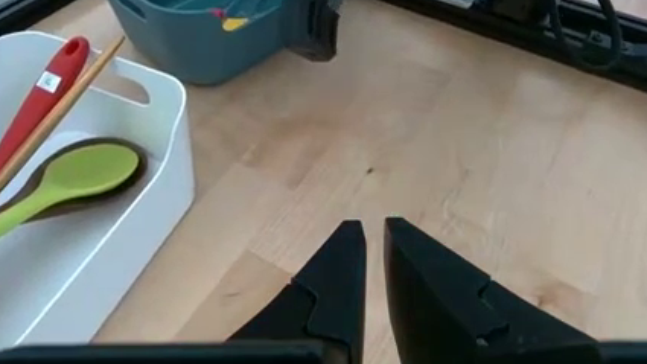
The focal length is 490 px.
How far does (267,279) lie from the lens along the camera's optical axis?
0.940 ft

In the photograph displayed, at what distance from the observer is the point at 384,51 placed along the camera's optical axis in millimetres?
417

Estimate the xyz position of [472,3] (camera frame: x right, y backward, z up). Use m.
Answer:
(0.131, -0.424, 0.157)

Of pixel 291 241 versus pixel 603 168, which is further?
pixel 603 168

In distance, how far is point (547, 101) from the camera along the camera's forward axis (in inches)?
15.00

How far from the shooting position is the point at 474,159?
34.4cm

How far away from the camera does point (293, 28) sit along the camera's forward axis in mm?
305

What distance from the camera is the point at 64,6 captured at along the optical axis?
450 mm

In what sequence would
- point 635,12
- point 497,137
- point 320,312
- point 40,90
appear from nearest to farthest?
point 320,312 < point 40,90 < point 497,137 < point 635,12

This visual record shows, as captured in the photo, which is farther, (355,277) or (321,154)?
(321,154)

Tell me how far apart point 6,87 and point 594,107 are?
16.22 inches

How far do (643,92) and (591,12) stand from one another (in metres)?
0.081

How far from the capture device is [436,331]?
0.072 meters

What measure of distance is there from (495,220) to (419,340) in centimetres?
25.0

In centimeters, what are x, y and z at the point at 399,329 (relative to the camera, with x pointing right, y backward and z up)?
(1.4, -9.4, -2.8)

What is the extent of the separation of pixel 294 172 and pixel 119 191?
111 millimetres

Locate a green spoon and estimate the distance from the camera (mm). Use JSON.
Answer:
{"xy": [60, 182], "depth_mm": 280}

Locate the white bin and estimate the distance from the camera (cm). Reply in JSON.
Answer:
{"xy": [160, 121], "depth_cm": 30.1}

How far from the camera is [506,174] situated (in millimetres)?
336
